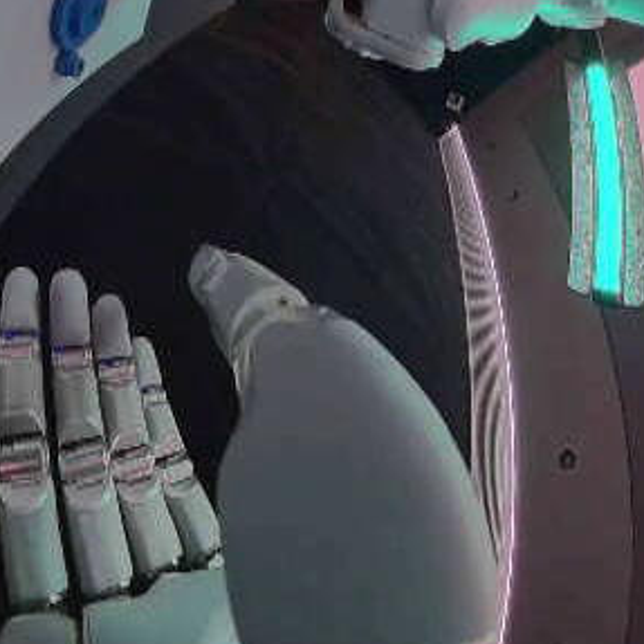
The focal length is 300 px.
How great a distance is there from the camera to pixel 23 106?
14.1 centimetres

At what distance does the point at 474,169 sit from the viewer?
7.653 ft

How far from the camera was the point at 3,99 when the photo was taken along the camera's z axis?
0.116 meters

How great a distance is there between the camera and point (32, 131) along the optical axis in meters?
0.167

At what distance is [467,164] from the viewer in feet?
7.904

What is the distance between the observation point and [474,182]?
2.298m
